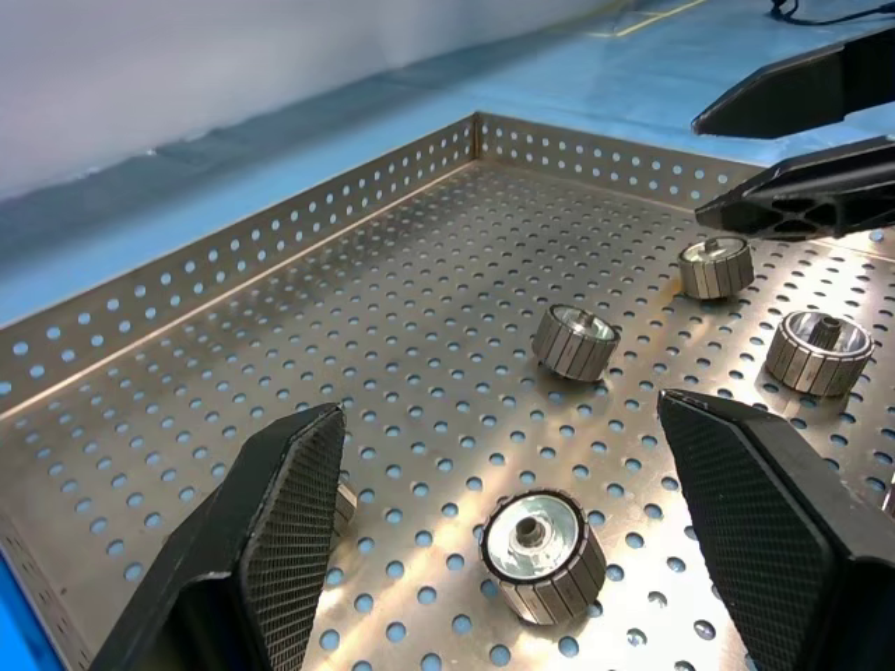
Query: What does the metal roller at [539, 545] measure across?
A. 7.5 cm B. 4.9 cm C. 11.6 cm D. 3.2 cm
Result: D
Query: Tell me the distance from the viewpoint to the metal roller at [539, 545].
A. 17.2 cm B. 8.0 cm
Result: A
